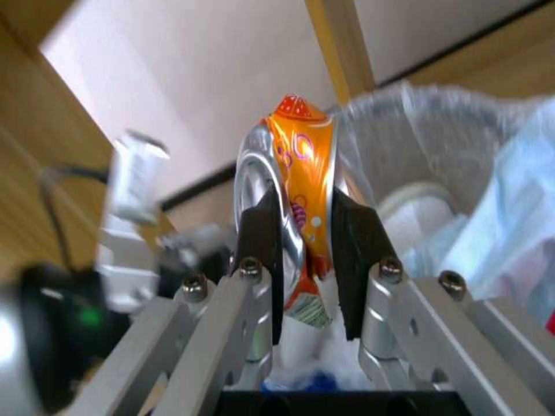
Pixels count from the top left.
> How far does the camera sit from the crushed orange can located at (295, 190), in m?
It's roughly 0.129 metres from the lens.
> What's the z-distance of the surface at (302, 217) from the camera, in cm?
The camera is 12.9 centimetres from the surface at (302, 217).
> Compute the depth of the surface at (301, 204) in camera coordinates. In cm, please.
Approximately 12.9 centimetres.
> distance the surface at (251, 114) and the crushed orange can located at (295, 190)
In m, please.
It's about 0.901 metres.
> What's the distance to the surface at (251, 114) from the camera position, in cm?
Close to 99.3 centimetres.
